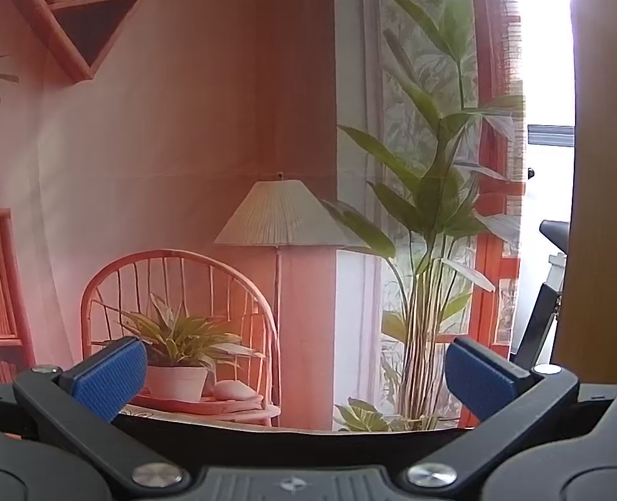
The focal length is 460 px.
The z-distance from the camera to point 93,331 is 85 centimeters.
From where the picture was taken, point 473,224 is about 85 centimeters away.
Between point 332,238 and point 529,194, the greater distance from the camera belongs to point 529,194.
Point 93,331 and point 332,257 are 49 centimeters apart.
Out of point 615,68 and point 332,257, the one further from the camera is point 332,257.
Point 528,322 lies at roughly 115 centimeters from the camera.
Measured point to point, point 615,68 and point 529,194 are 68 centimeters apart.
